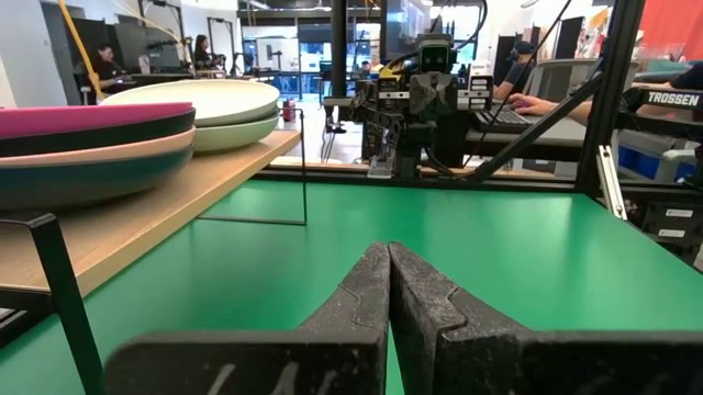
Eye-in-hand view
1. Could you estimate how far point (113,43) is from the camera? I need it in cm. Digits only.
361.7
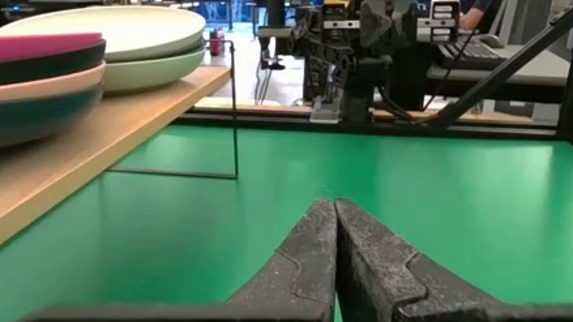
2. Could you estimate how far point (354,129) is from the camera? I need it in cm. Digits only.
74.0
